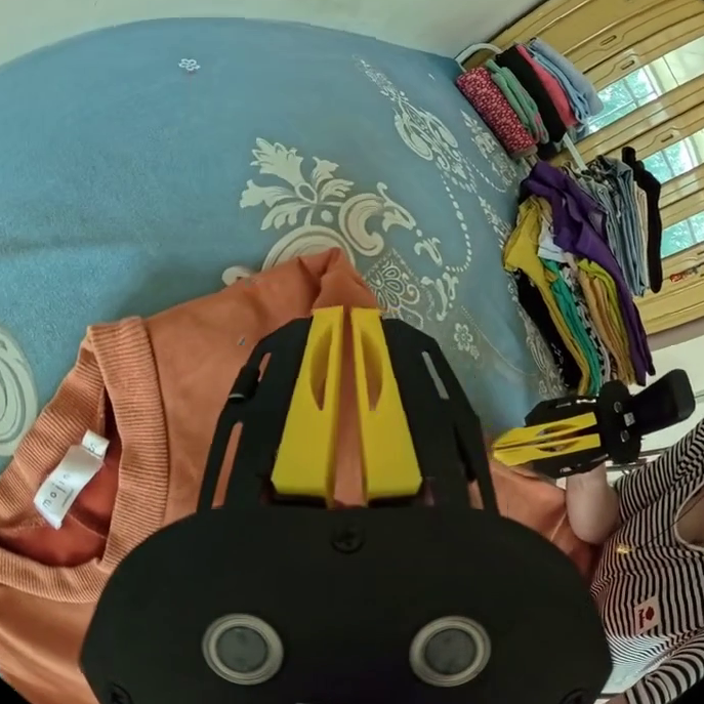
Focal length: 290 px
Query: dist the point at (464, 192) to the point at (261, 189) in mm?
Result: 389 millimeters
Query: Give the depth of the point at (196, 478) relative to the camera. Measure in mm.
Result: 144 millimeters
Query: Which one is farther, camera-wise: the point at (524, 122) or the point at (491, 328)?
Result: the point at (524, 122)
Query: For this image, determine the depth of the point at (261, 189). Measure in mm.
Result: 208 millimeters
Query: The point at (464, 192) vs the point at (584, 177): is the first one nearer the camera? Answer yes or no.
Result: yes
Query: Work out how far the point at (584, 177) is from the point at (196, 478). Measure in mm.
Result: 947 millimeters
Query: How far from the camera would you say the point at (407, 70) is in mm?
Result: 476 millimeters
